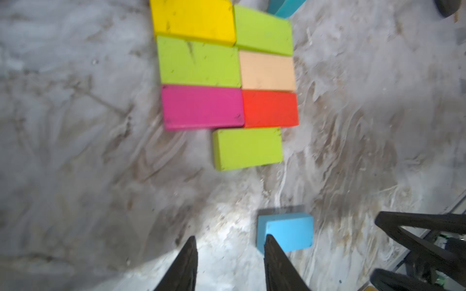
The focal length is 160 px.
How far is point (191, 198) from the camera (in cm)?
12.9
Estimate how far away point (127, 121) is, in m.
0.112
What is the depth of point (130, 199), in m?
0.112
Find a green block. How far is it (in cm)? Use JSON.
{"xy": [193, 63], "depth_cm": 11.6}
